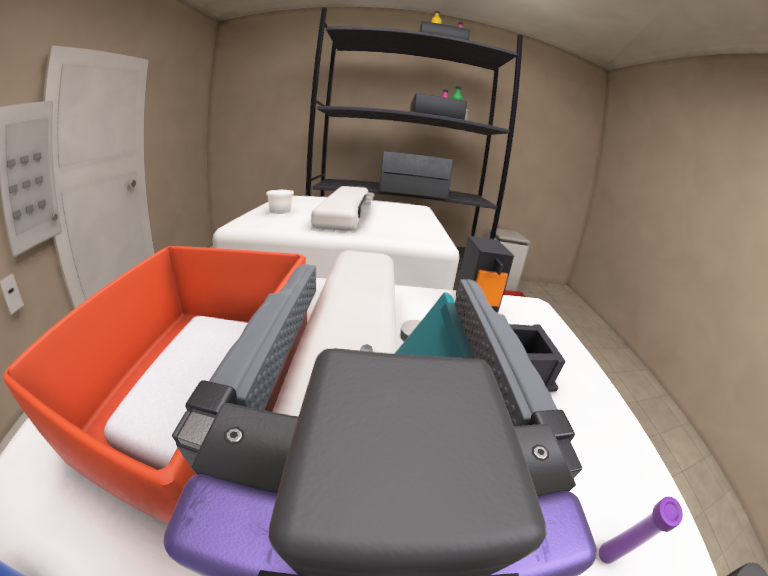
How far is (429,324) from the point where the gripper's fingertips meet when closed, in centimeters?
5.2

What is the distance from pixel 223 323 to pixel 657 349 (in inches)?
110.19

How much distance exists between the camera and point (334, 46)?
1.904 metres

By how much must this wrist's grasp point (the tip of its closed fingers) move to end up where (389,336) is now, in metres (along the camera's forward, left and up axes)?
(0.126, -0.004, -0.050)

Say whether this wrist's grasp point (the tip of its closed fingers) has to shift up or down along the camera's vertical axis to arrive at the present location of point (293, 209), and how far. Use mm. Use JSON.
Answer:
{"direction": "up", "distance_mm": 280}

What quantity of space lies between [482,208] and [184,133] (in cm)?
300.5

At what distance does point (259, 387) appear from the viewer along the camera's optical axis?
0.282 feet

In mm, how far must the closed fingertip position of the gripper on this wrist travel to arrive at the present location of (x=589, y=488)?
291

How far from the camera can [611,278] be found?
2359mm

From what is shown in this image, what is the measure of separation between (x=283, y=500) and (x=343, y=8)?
3.285 m

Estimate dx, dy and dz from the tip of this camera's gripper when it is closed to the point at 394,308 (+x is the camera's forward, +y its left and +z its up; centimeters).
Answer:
(19.0, -1.1, -2.6)

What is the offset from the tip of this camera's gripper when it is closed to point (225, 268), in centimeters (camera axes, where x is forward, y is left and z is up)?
(19.0, 21.3, 2.4)

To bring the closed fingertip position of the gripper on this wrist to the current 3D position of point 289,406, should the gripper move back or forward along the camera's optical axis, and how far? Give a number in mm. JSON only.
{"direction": "forward", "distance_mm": 29}

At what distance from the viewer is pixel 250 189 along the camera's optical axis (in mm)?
2744

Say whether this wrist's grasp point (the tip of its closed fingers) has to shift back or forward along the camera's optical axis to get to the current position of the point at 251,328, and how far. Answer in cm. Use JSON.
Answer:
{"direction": "back", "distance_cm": 6.5}

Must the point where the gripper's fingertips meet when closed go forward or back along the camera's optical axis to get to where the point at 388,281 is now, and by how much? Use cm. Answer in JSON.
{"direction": "forward", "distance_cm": 23.9}

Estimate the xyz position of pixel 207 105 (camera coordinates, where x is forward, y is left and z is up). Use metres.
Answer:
(2.298, 1.821, 1.883)

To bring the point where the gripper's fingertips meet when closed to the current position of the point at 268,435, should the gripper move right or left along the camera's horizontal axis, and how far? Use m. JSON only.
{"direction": "left", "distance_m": 0.026}

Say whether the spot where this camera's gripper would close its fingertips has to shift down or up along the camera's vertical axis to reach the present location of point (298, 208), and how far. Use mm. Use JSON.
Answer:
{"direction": "up", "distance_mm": 288}

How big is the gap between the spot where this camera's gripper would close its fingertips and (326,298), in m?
0.191
